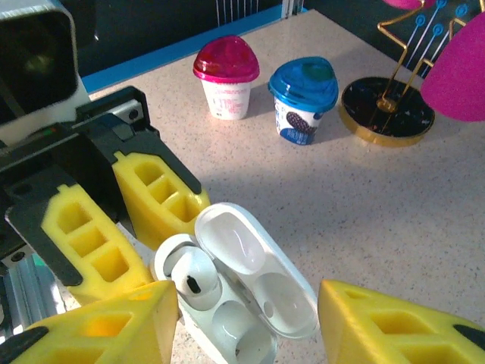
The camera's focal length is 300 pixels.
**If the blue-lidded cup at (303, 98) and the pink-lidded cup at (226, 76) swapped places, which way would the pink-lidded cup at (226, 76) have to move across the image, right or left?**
Right

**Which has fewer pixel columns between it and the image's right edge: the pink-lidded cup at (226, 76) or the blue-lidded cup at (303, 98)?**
The blue-lidded cup

